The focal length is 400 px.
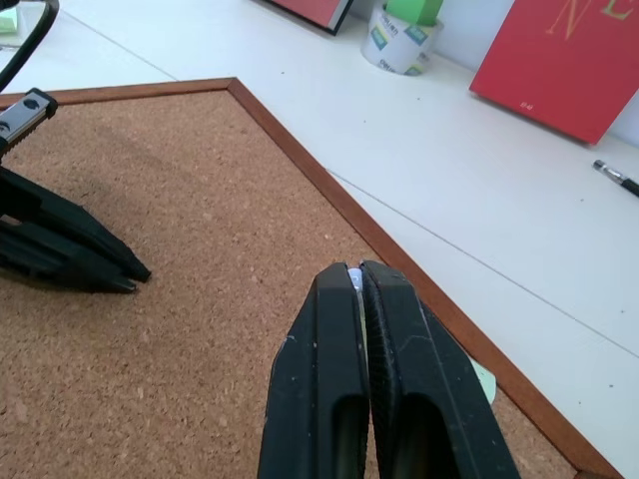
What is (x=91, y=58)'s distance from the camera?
0.339m

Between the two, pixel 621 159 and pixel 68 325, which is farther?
pixel 621 159

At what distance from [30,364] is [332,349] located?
5.87 inches

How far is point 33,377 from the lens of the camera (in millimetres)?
150

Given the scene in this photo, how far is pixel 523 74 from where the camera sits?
1.506 ft

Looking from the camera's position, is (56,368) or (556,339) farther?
(556,339)

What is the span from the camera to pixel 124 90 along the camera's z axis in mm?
302

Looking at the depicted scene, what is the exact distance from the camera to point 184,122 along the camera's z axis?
294 mm

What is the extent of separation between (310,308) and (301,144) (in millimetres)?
263

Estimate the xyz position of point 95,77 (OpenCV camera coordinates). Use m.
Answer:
(-0.181, -0.135, 0.320)

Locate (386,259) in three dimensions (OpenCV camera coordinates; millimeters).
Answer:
(44, 12, 239)

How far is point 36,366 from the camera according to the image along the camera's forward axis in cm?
15.3

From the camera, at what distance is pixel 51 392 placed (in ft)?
0.486

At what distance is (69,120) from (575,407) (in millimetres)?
357

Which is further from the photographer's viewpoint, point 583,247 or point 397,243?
point 583,247

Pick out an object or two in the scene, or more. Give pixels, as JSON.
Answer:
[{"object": "tiny pin", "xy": [356, 281]}]

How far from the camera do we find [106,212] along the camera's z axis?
216 mm

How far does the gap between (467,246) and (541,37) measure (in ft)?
1.039
